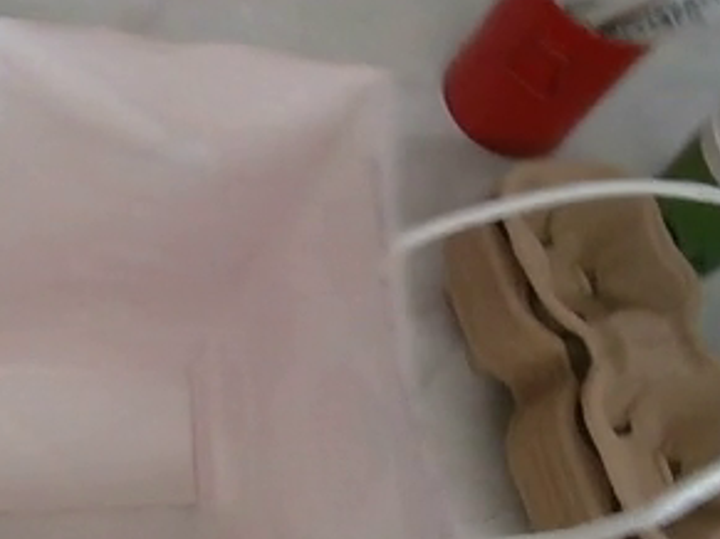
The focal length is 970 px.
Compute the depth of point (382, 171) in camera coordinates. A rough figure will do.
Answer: 0.28 m.
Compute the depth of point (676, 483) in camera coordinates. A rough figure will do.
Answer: 0.51 m.
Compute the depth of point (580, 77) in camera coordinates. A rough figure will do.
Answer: 0.58 m.
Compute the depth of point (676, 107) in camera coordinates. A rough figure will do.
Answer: 0.73 m.
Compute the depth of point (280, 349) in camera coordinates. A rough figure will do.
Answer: 0.37 m.
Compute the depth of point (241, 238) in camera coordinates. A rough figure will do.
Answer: 0.37 m.
